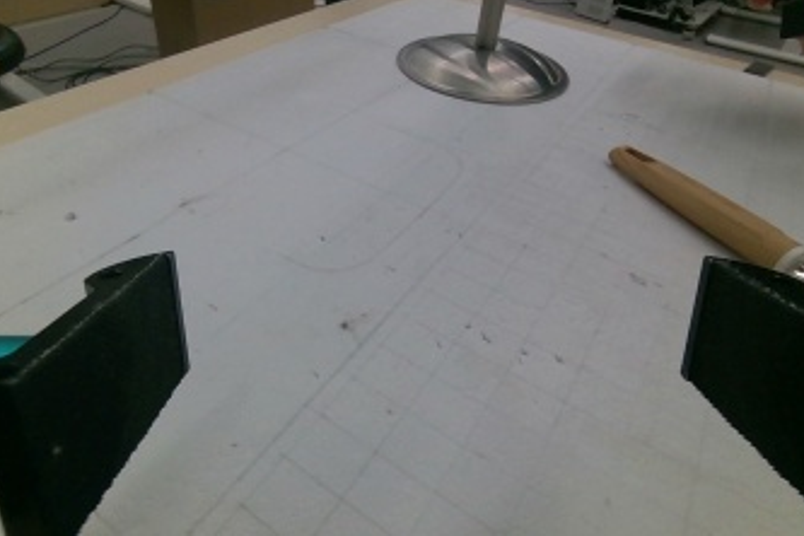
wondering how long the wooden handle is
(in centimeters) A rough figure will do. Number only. 12
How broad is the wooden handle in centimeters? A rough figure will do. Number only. 2
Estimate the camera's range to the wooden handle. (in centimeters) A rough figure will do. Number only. 28
